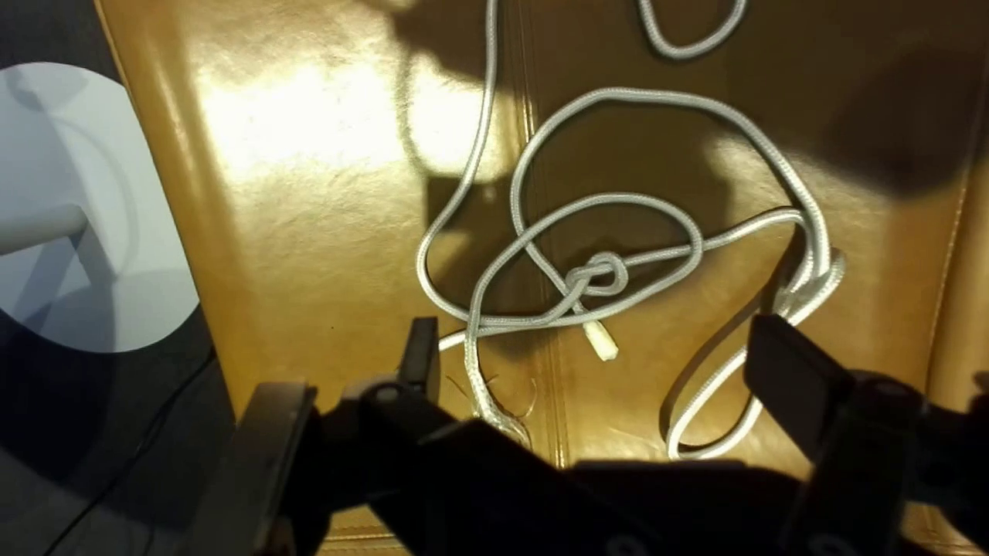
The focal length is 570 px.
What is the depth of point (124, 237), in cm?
113.8
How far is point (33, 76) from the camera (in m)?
1.057
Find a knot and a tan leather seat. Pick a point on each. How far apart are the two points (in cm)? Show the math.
Knot: at (606, 263), depth ≈ 31.1 cm
Tan leather seat: at (307, 97), depth ≈ 30.9 cm
Difference in the image plane ≈ 18.7 cm
Depth difference = 31.1 - 30.9 = 0.2 cm
Straight-line distance = sqrt(difference in the image plane^2 + depth difference^2) = sqrt(18.7^2 + 0.2^2) = 18.7 cm
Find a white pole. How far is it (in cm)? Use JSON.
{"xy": [32, 230], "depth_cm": 102.1}
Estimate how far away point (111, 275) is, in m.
1.167
